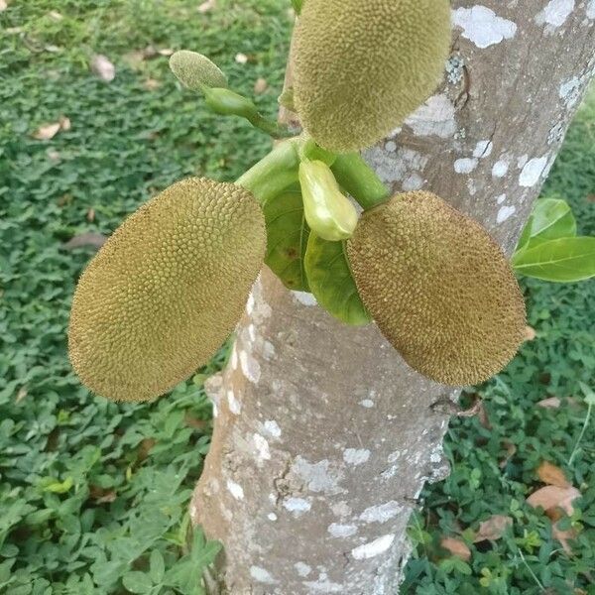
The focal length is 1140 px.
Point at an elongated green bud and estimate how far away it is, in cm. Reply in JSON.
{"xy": [325, 202], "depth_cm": 82.7}
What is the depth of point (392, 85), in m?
0.766
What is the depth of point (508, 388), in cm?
220.1
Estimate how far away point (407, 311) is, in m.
0.849
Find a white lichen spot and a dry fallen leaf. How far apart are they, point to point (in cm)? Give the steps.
White lichen spot: at (483, 26), depth ~ 95.5 cm
Dry fallen leaf: at (554, 500), depth ~ 199.0 cm
Gap in the image plane ~ 65.2 cm
Depth gap = 199.0 - 95.5 = 103.5 cm
Straight-line distance = sqrt(gap in the image plane**2 + depth gap**2) = sqrt(65.2**2 + 103.5**2) = 122.3 cm
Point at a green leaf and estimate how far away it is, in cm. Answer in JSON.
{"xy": [287, 238], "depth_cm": 99.3}
